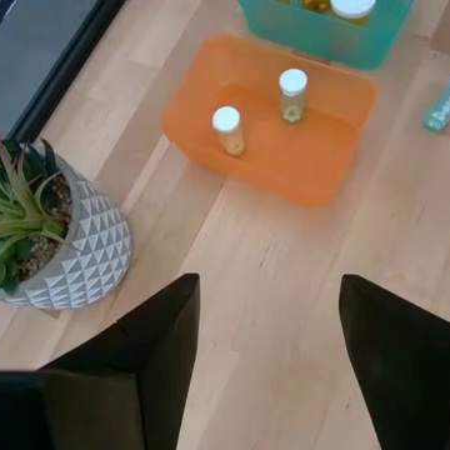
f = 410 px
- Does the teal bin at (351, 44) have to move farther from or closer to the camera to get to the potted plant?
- closer
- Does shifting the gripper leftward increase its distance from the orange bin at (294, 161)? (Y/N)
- Y
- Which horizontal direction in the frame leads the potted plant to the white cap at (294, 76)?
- right
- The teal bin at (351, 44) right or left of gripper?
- right
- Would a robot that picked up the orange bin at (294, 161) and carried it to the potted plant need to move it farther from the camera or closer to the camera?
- closer
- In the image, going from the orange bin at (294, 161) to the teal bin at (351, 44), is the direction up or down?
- up
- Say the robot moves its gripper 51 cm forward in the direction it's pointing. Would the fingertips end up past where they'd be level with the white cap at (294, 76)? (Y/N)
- Y
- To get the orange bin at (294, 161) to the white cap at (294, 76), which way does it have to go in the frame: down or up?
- up
